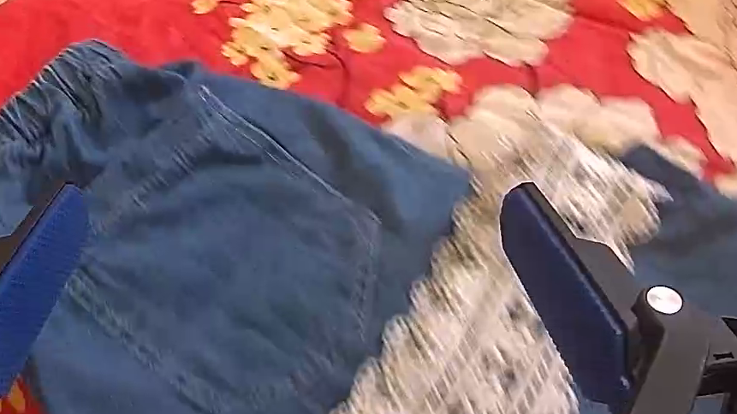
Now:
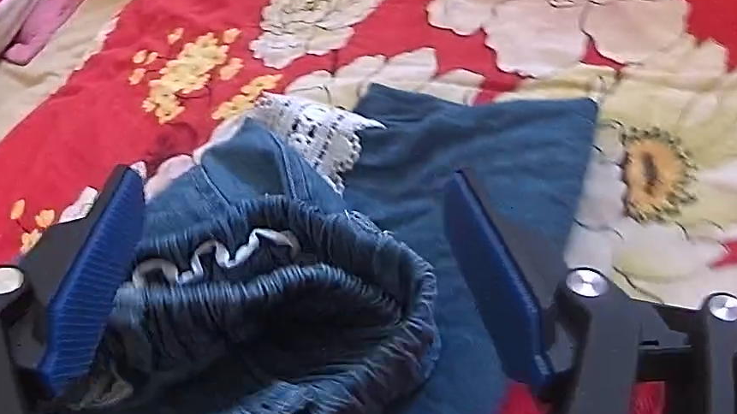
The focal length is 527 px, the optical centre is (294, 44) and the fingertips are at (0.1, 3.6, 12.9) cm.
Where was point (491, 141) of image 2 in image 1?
out of view
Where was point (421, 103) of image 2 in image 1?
[682, 175]
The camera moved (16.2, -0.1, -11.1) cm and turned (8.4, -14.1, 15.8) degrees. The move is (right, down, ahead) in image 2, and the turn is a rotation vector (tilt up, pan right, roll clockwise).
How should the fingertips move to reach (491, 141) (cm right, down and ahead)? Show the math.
In image 1: out of view, so can't triangulate
Estimated depth ≈ 18.6 cm
Right of the camera ≈ 7.4 cm
Down from the camera ≈ 3.7 cm
Offset = (right, down, depth) - fingertips = (7.4, 3.7, 18.6) - (0.1, 3.6, 12.9) = (7.3, 0.1, 5.7) cm
Would the fingertips close on that exact spot? no
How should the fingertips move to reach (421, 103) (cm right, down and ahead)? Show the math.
In image 1: (682, 175)
Lens distortion: too large to triangulate
Estimated depth ≈ 23.7 cm
Right of the camera ≈ 5.9 cm
Down from the camera ≈ 2.7 cm
Offset = (right, down, depth) - fingertips = (5.9, 2.7, 23.7) - (0.1, 3.6, 12.9) = (5.8, -0.9, 10.8) cm
Would the fingertips close on that exact spot? no
